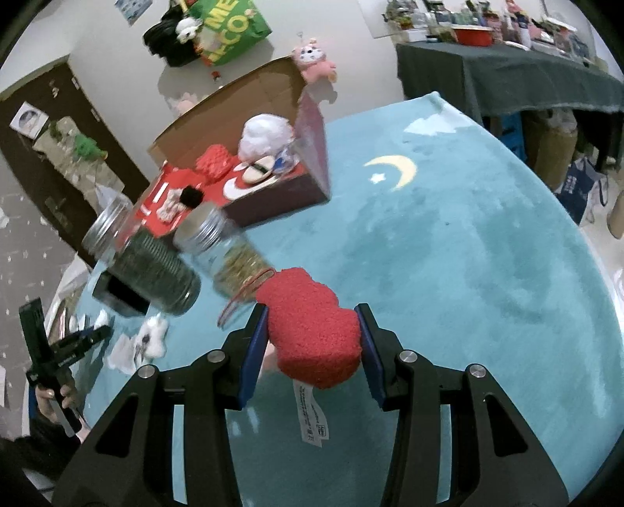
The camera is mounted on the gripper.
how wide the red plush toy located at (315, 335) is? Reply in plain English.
roughly 4.1 cm
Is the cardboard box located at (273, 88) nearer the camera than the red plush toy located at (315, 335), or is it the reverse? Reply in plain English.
The red plush toy is closer to the camera.
